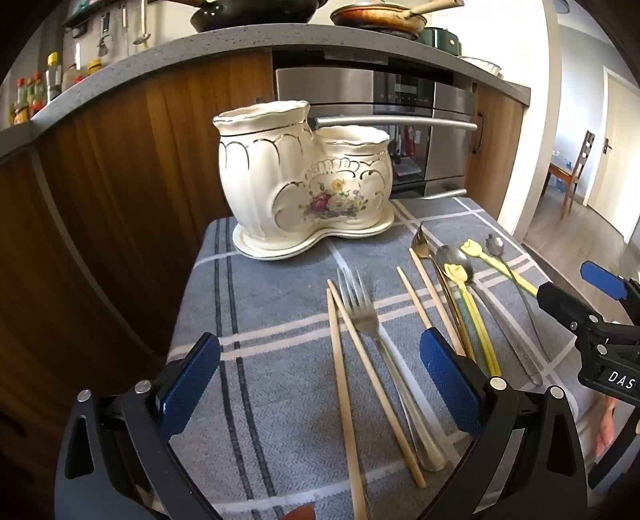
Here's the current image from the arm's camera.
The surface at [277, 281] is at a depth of 24 cm.
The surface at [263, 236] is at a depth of 23 cm.
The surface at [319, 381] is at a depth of 16 cm.
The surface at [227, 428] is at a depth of 13 cm.
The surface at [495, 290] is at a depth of 21 cm.
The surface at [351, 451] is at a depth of 12 cm.
